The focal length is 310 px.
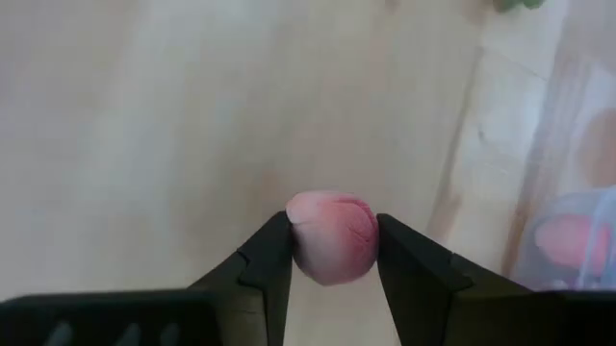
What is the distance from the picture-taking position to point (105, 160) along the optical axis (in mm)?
107

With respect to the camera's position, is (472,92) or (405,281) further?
(472,92)

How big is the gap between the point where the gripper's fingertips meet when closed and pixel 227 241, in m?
0.043

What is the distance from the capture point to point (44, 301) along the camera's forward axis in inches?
1.34

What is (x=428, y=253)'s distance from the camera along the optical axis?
0.243ft

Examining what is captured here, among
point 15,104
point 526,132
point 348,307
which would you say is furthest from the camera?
point 526,132

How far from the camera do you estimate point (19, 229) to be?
100 mm

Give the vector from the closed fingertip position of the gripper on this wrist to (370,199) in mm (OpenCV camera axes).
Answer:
(15, -9, 24)

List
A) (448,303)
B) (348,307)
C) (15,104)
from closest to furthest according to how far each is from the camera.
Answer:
(448,303)
(15,104)
(348,307)

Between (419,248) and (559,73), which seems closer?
(419,248)

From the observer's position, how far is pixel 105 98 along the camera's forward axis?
107 millimetres

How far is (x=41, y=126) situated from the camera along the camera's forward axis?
102 millimetres

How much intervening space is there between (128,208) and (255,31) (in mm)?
81

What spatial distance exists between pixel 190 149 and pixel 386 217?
0.243ft

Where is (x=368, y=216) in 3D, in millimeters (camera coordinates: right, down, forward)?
(18, 13, 100)

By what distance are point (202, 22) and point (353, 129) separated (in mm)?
72

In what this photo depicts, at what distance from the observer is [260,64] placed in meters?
0.122

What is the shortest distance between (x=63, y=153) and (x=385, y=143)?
4.74 inches

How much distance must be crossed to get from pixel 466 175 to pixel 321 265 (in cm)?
9.3

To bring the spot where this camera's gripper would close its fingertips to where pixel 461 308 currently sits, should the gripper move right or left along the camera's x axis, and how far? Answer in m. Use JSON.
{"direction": "right", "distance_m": 0.018}

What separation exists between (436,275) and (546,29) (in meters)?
0.167

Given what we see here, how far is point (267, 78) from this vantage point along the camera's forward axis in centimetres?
12.2

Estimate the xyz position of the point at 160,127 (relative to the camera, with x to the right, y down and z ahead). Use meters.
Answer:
(-0.054, -0.017, 0.112)

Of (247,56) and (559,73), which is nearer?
(247,56)

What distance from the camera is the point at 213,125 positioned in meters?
0.117

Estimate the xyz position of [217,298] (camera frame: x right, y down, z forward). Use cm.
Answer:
(-1.1, 1.5, 3.8)

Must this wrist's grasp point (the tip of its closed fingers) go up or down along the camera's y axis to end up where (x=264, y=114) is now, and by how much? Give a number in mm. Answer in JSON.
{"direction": "up", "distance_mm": 43}
